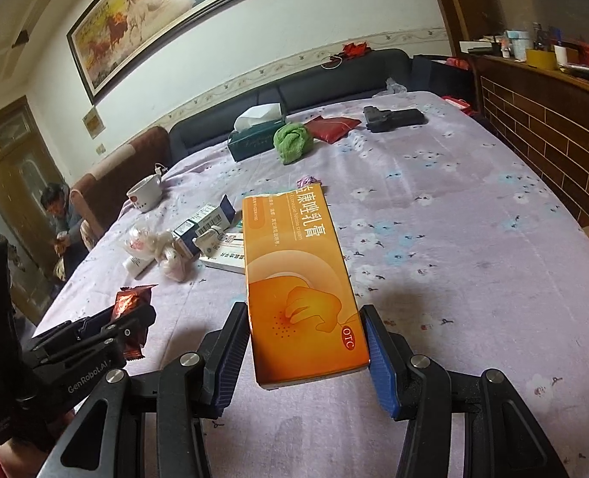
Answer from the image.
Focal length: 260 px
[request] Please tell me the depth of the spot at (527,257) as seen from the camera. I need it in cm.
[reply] 15.0 cm
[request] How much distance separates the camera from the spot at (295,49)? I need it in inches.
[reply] 56.0 in
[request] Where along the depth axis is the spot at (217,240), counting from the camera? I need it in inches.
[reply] 11.9 in
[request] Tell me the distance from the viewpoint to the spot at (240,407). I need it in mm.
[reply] 154 mm
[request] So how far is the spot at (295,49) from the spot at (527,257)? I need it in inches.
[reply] 71.5 in
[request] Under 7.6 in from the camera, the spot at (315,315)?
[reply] yes
